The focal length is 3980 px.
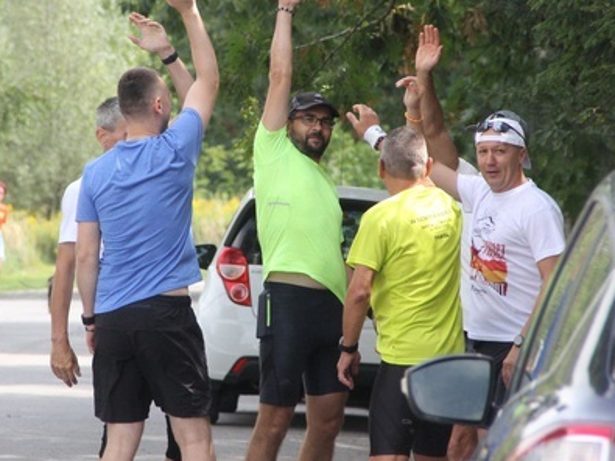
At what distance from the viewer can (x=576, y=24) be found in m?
19.4

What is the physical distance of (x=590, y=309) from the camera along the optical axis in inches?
254

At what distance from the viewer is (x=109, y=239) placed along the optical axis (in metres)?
14.9

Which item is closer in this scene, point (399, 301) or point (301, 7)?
point (399, 301)

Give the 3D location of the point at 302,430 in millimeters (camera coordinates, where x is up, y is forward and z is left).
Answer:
(-1391, 27676, 33)

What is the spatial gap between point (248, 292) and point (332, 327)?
10238 millimetres

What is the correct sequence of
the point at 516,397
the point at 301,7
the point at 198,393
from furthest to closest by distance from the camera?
the point at 301,7
the point at 198,393
the point at 516,397

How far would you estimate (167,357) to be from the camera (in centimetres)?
1475

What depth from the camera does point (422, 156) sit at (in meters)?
15.4

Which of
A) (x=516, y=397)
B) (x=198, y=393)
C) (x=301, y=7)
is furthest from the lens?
(x=301, y=7)

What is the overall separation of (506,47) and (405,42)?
3.94 metres

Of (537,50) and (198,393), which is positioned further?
(537,50)

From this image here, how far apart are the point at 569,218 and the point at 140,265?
19040mm

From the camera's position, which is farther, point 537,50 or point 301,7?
point 301,7

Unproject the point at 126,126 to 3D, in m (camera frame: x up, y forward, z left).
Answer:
(0.40, 15.38, 0.70)

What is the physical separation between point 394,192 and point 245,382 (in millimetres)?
11232

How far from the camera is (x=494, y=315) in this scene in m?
15.2

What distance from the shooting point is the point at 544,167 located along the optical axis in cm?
2936

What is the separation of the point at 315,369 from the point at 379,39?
15633mm

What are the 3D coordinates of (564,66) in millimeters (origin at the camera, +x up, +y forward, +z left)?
(819, 19873, -1281)

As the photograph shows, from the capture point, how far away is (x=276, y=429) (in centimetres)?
1609

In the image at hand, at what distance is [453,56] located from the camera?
33.6 m

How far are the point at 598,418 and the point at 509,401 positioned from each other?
1419mm
